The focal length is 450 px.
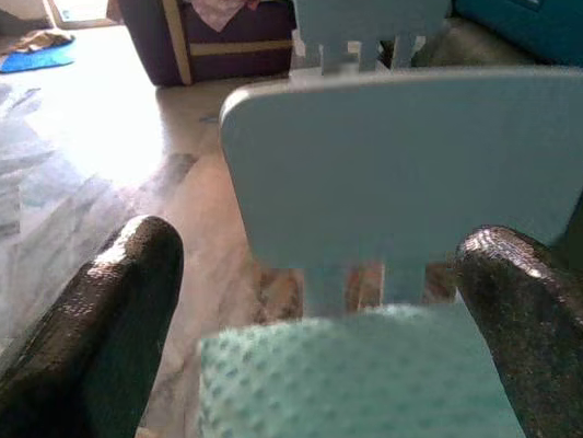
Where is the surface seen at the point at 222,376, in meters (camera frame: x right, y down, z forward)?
(-0.064, 0.147, 0.418)

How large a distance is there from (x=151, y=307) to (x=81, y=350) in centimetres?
2.2

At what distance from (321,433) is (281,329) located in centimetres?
12.2

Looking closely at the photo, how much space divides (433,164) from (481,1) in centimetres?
82.7

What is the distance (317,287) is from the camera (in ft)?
1.625

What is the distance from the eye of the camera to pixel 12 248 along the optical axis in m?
1.202

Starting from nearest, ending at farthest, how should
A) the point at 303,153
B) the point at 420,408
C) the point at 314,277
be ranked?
the point at 420,408 → the point at 303,153 → the point at 314,277

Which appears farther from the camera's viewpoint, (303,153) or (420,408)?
(303,153)

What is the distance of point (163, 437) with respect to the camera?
80.9 centimetres

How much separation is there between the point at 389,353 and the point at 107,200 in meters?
1.151

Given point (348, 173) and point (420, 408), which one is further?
point (348, 173)

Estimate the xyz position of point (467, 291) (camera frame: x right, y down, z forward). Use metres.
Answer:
(0.039, 0.016, 0.098)

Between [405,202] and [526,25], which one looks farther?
[526,25]

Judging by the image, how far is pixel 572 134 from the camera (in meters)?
0.428

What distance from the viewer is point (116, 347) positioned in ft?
0.223

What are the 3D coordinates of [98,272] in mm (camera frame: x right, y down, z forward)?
(-32, 9, 75)

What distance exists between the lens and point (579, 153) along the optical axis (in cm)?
44.0

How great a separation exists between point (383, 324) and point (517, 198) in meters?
0.192

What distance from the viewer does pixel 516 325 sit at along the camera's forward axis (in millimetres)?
80

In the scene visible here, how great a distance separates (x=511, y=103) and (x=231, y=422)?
1.242 feet

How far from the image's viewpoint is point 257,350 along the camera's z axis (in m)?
0.428

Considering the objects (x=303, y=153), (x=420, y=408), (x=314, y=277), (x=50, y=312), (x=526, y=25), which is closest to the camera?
(x=50, y=312)

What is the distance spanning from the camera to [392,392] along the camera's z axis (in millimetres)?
370
